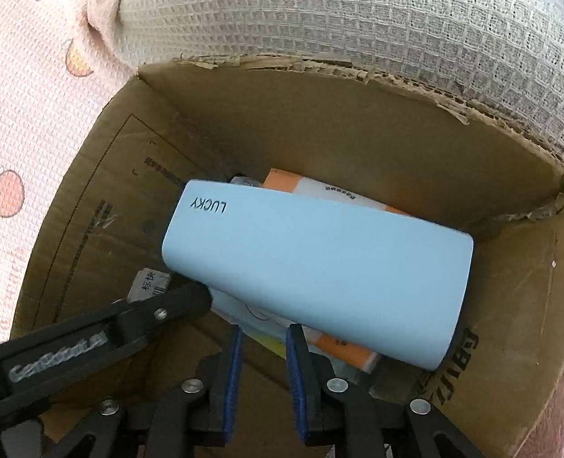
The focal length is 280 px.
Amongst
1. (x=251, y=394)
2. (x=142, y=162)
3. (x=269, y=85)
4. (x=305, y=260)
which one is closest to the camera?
(x=269, y=85)

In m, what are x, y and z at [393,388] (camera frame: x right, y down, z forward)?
(0.069, 0.093, 0.137)

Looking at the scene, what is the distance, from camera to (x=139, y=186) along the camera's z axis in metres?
0.174

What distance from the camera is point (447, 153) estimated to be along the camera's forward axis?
8.6cm

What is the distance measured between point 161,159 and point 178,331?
0.182 meters

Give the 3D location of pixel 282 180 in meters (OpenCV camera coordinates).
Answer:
(0.001, -0.030, 0.169)

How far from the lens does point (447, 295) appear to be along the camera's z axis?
0.316 feet

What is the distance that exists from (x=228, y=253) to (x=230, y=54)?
0.436 ft

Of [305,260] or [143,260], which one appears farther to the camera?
[143,260]

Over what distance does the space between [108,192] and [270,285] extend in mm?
123

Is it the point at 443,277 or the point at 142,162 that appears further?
the point at 142,162

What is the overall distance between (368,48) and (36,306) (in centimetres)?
24.7

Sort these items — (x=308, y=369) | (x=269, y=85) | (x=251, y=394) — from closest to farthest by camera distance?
(x=308, y=369), (x=269, y=85), (x=251, y=394)

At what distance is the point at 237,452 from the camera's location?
20.8 cm

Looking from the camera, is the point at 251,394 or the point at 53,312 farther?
the point at 251,394

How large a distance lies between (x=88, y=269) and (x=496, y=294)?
0.779ft

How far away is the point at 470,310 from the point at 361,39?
13.5 cm

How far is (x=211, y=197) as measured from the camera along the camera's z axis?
155 mm

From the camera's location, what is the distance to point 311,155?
0.141 m

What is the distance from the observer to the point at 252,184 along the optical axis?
0.716ft

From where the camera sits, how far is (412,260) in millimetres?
106

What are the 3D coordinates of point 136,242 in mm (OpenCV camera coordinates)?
(-107, 8, 185)

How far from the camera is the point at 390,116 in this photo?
0.289ft
